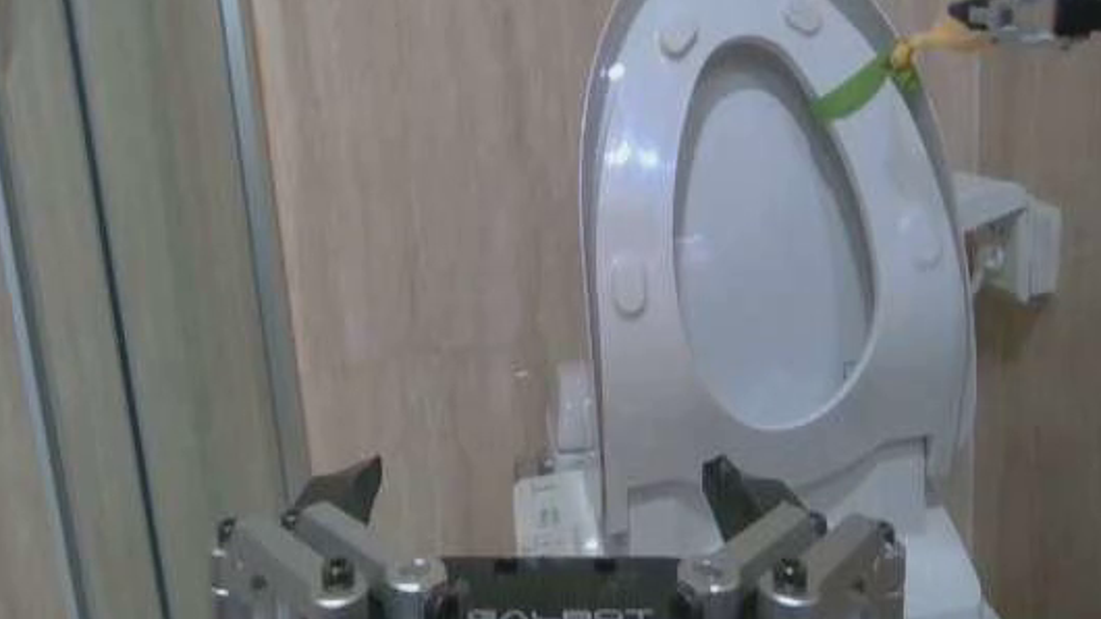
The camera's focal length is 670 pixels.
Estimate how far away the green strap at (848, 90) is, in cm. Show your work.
Actual size ≈ 10.2 cm
Opposite edges: (811, 104), (913, 68)
Apparent size = √((913 - 811)² + (104 - 68)²) = 108 px
Depth = focal length × actual size / apparent size = 670 × 10.2 / 108 = 63.3 cm
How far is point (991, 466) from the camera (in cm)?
106.3
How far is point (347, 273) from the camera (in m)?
0.991
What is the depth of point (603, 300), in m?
0.652
